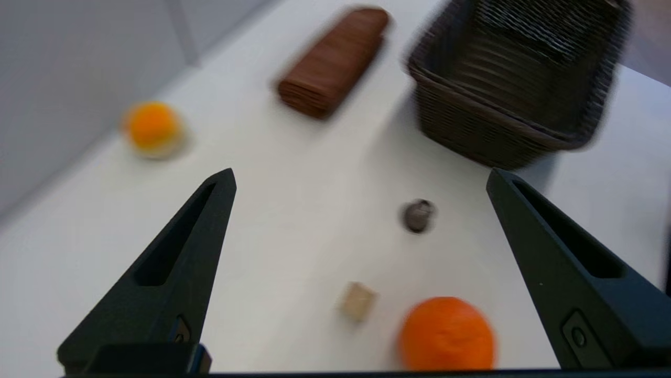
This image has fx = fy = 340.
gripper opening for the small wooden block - 3 cm
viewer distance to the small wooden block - 30 cm
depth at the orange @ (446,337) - 25 cm
